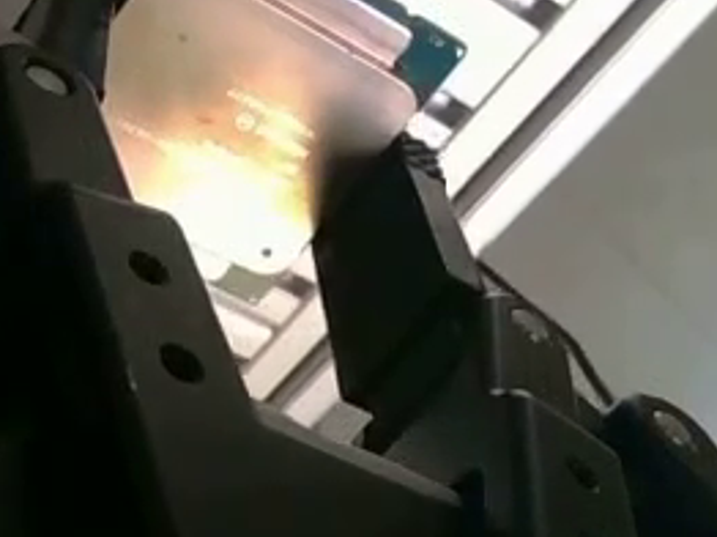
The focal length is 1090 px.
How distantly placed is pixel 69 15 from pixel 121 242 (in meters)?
0.05

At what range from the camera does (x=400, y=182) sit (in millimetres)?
145

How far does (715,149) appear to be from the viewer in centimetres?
142.5

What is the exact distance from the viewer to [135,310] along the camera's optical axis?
0.08m

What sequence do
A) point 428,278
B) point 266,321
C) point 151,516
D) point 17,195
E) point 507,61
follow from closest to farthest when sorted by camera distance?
point 151,516
point 17,195
point 428,278
point 507,61
point 266,321

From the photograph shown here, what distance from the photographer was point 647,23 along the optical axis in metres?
0.32

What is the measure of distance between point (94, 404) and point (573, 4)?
10.45 inches

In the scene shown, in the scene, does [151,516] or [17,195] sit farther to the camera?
[17,195]

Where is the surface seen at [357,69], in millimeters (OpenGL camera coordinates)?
(0, 26, -139)

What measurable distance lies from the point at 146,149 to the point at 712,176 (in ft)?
4.59

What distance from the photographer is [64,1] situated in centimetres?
12.6

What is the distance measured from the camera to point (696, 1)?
315mm

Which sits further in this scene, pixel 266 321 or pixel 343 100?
pixel 266 321

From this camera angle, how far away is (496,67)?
322 mm

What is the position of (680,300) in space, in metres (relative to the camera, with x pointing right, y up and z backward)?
(0.437, -0.038, -1.583)

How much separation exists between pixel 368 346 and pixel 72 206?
0.188 ft

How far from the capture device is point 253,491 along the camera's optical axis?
2.85 inches

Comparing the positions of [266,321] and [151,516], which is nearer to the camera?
[151,516]

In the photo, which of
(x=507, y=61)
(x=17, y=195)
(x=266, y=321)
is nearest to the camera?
(x=17, y=195)

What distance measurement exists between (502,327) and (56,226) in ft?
0.18

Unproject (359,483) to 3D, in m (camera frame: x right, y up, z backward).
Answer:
(0.000, -0.017, -0.089)

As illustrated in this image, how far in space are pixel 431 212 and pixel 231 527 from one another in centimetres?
7.6

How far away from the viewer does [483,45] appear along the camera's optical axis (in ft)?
1.04
